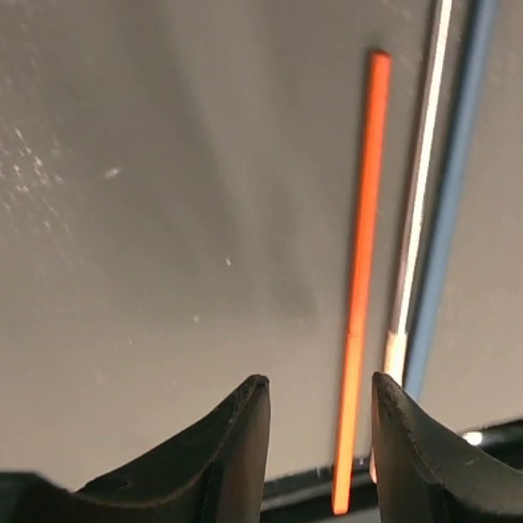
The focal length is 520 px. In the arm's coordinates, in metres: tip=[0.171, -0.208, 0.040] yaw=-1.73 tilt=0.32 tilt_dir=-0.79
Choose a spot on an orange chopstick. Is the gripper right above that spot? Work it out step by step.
Orange chopstick: at (380, 60)
Going straight down, the gripper lands at: (301, 324)
Gap right in the picture ≈ 0.020 m
Gap up in the picture ≈ 0.081 m
Picture right, in the arm's axes = (cos(yaw), sin(yaw)) = (cos(-1.73), sin(-1.73)) = (-0.159, -0.987)
Picture up, in the arm's axes = (-sin(yaw), cos(yaw)) = (0.987, -0.159)
Move = gap right × picture right + gap up × picture up = 0.020 × (-0.159, -0.987) + 0.081 × (0.987, -0.159) = (0.077, -0.033) m
Goal = tip + move = (0.171, -0.208) + (0.077, -0.033) = (0.248, -0.241) m
Length of the move = √(0.077² + (-0.033)²) = 0.084 m
Lined up (within 0.02 m)? 0.084 ≥ 0.02, so no
